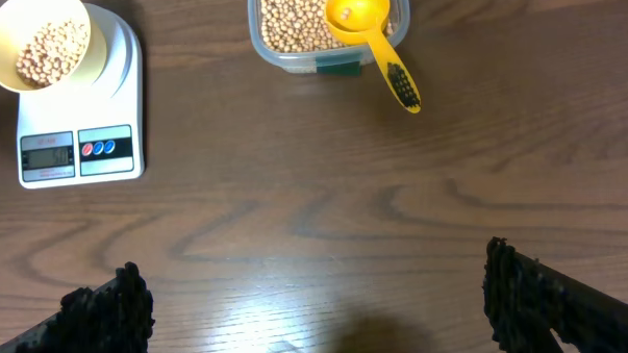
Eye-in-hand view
how far r the fingers from the white scale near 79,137
Reply in plain English.
The fingertips are 15.9 inches from the white scale.
Give the horizontal offset in the image from the fingertips to the bowl near 42,5. Reply in plain English.
Best guess: 11.3 inches to the left.
How far is the bright yellow scoop from the end effector fingertips? Reply in plain English.
Distance is 12.8 inches.
After a 7.1 inches push forward along its pointing axis, is the end effector still shy of the bowl near 42,5?
yes
Please report the up or down distance, in the wrist camera image, between the gripper's pointing line and the bowl near 42,5. Reply in plain English.
Go 3.0 inches up.
